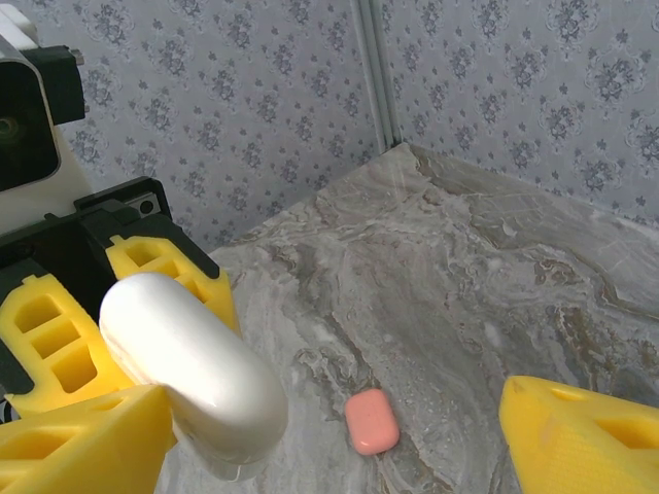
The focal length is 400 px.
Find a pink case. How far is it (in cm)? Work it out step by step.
Location: (371, 422)
Opposite edges: (361, 392), (381, 452)
Span in pixels = sqrt((381 - 361)^2 + (452 - 392)^2) = 63 px
Actual span ≈ 5.7 cm
Depth = focal length * actual span / span in pixels = 400 * 5.7 / 63 = 36.2 cm
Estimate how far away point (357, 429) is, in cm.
37.4
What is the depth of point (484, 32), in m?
0.572
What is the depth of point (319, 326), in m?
0.508
